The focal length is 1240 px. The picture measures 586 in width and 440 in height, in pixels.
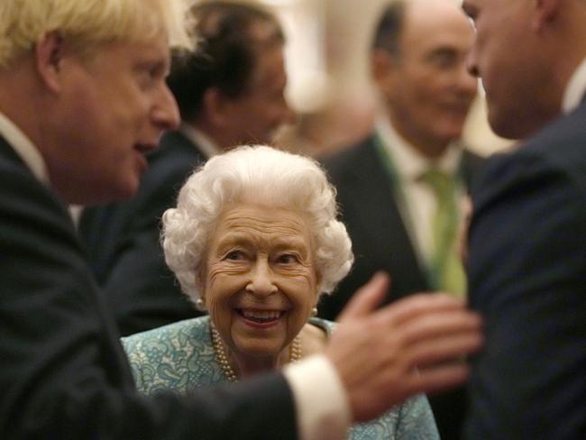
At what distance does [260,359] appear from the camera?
10.7ft

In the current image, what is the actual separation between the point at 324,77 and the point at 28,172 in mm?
11055

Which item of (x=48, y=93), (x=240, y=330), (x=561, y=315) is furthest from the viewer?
(x=240, y=330)

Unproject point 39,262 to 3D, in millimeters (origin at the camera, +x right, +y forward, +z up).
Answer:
(-417, 2041, -70)

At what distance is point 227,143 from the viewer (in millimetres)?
4387

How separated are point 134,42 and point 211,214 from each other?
93cm

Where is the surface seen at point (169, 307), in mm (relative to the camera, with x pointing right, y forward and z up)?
(-374, 3748, -263)

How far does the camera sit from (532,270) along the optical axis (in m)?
1.82

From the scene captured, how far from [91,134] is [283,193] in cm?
98

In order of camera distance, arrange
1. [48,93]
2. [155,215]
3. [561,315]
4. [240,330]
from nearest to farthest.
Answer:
[561,315] → [48,93] → [240,330] → [155,215]

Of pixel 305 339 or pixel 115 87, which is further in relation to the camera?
pixel 305 339

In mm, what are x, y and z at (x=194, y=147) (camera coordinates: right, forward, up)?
(-337, 4234, 248)

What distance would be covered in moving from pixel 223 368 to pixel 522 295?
5.40 ft

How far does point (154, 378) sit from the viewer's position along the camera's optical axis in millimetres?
3287

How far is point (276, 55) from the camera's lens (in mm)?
4512

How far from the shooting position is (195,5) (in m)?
4.48

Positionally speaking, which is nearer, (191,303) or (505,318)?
(505,318)

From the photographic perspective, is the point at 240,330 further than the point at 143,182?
No

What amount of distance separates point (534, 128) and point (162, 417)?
0.90 m

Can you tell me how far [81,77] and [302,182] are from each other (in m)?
1.03

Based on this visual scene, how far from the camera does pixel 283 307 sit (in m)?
3.23

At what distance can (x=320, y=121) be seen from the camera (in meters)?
8.98

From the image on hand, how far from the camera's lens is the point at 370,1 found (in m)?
13.3
